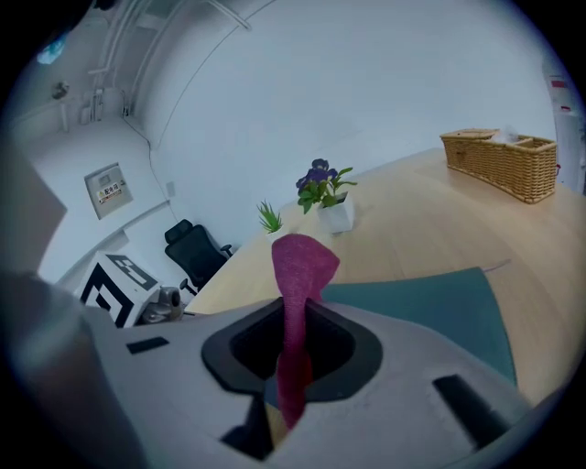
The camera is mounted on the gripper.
Estimate the true distance between the surface at 225,128 and the surface at 310,133. Reply in plain English.
About 67.8 centimetres, straight-line.
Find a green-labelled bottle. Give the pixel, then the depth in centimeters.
I can't answer that: there isn't a green-labelled bottle in the photo.
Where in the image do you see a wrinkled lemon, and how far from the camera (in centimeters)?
I don't see a wrinkled lemon.
Give me the range from the camera to the surface at 306,327. Reply in plain English.
I'd estimate 9.1 centimetres.
At which pixel can you see the pink cloth, and how far away, in centimeters?
302,267, 10.8 centimetres
